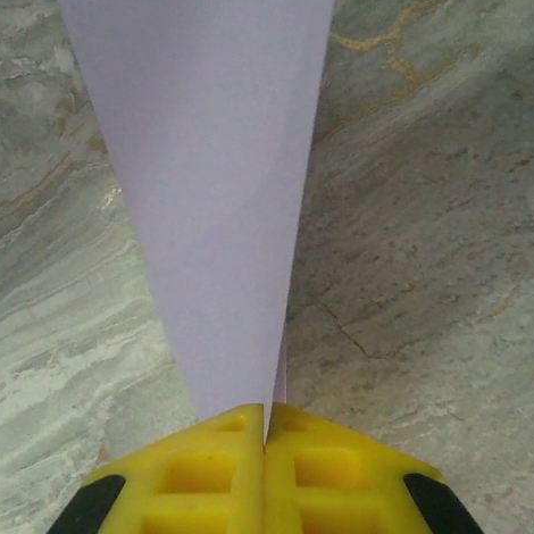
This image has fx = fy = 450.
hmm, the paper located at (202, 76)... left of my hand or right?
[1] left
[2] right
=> [1] left
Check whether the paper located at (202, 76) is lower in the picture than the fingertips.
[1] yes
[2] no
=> [2] no
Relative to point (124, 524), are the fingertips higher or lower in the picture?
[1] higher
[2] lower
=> [1] higher
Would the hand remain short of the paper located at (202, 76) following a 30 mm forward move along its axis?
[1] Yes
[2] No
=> [1] Yes
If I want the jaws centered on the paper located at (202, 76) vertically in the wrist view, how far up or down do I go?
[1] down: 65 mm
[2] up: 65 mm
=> [2] up: 65 mm
